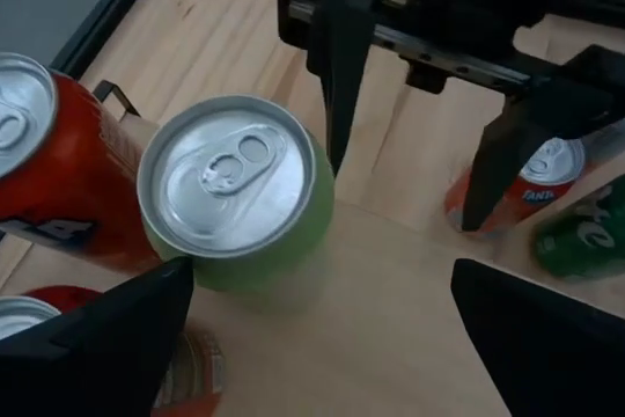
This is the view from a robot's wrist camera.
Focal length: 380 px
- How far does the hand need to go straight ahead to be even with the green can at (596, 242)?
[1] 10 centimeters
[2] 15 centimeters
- [2] 15 centimeters
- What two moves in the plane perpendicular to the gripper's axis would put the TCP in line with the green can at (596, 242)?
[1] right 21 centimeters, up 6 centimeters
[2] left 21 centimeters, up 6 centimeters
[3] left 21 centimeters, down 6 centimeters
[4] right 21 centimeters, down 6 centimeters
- [4] right 21 centimeters, down 6 centimeters
